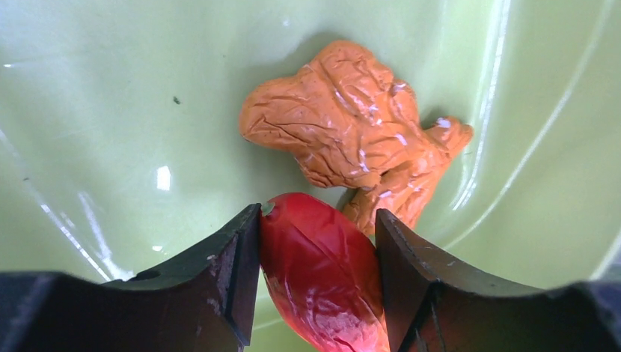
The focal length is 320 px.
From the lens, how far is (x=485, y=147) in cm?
19.6

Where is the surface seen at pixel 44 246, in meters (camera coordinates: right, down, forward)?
(-0.108, 0.029, 0.133)

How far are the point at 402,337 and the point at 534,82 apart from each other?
14.6 centimetres

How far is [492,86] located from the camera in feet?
0.579

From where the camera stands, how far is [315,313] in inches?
4.59

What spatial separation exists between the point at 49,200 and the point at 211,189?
0.205 feet

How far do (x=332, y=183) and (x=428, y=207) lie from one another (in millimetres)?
95

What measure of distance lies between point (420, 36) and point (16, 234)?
18.8 cm

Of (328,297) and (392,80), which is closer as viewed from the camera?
(328,297)

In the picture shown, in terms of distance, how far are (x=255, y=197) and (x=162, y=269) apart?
0.085 metres

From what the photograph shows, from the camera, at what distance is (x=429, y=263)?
0.272ft

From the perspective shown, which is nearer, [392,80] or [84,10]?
[84,10]

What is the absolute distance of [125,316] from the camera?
0.049 m

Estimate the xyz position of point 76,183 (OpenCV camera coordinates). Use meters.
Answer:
(-0.095, 0.003, 0.133)

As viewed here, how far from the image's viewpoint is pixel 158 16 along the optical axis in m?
0.116

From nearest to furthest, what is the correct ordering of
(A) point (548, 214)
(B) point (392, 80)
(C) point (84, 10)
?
(C) point (84, 10) < (B) point (392, 80) < (A) point (548, 214)

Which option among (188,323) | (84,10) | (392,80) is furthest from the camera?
(392,80)

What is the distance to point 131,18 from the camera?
113 mm

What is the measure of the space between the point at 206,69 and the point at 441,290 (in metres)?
0.114

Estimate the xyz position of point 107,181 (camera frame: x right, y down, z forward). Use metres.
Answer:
(-0.085, 0.002, 0.137)

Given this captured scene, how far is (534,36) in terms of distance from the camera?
15.4 centimetres

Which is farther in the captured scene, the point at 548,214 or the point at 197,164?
the point at 548,214

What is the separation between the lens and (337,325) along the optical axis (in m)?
0.115
